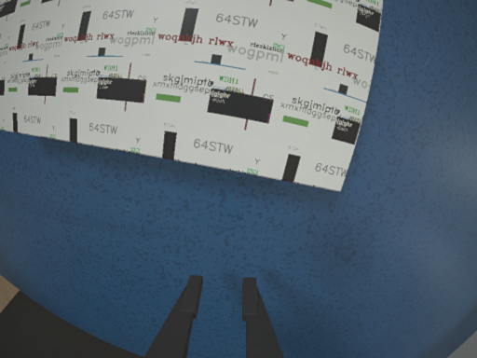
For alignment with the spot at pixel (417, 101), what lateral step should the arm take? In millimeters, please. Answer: Right 136 millimeters
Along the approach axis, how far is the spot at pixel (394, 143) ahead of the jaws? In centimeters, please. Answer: ~3.5 centimeters
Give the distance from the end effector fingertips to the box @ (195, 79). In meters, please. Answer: ~0.113 meters
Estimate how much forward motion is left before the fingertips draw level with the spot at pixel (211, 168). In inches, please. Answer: ~1.4 inches
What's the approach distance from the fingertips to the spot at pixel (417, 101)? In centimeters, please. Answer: ~3.5 centimeters
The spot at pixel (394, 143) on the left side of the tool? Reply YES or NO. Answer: NO
